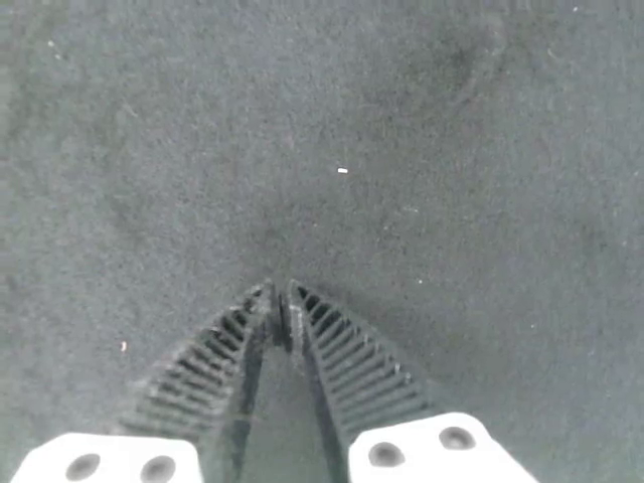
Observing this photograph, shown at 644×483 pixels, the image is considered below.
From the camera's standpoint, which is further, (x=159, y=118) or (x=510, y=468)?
(x=159, y=118)

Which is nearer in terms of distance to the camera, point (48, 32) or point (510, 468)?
point (510, 468)

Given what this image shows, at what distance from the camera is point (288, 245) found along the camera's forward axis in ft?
0.429

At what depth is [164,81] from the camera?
0.121 metres

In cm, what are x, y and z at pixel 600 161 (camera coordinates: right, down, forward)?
(9.0, -2.4, 14.6)

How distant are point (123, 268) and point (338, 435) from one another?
7.5 cm

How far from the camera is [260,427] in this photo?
13.4cm

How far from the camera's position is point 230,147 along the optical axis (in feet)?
0.411

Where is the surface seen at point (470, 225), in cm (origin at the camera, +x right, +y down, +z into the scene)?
(4.7, -0.3, 14.1)

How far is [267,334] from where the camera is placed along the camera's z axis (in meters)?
0.116

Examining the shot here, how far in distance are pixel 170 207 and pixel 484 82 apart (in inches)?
3.87

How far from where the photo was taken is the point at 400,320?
139mm

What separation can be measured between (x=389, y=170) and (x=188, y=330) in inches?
2.89

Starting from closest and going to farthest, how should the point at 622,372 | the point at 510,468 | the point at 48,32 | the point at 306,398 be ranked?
the point at 510,468, the point at 48,32, the point at 306,398, the point at 622,372

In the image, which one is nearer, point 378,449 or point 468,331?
point 378,449

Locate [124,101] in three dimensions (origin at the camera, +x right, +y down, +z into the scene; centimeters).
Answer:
(-5.0, -3.5, 12.0)

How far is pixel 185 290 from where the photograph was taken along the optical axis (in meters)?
0.127

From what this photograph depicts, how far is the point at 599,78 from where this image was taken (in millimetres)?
144

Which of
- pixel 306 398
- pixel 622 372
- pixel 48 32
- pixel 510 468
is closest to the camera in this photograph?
pixel 510 468

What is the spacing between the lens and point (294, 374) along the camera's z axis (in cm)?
13.2

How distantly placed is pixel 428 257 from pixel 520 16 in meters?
0.077

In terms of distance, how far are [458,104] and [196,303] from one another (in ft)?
0.313

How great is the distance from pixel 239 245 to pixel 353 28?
6.9 centimetres
